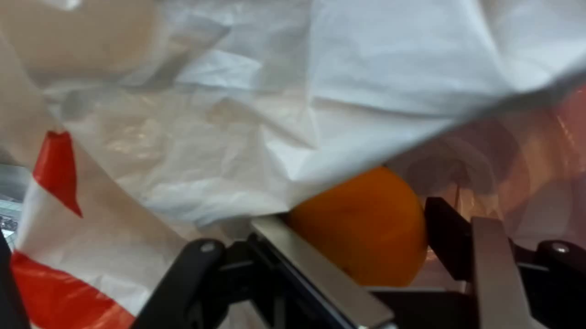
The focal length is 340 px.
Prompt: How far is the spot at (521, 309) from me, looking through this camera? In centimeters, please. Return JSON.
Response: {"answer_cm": 7.6}

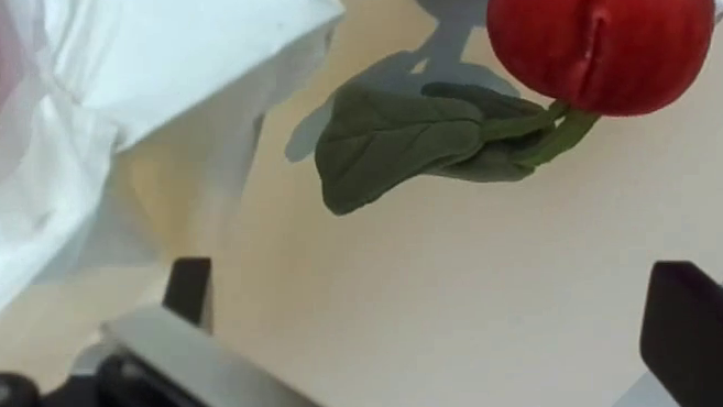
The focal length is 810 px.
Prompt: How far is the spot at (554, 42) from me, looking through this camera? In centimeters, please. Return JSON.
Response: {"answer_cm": 27.6}

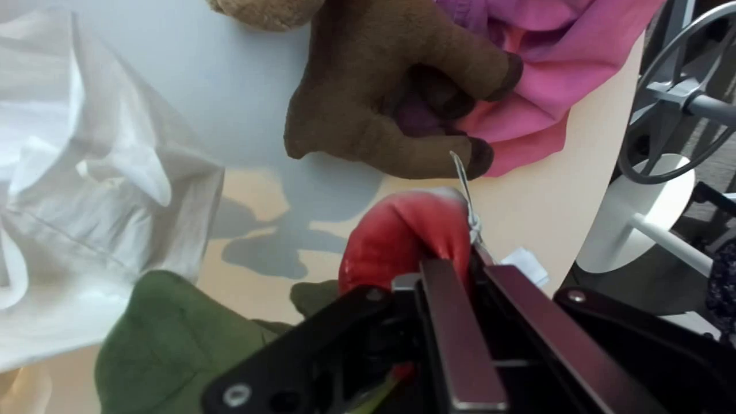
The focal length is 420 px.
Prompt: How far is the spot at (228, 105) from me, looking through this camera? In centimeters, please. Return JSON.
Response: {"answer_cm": 24.2}

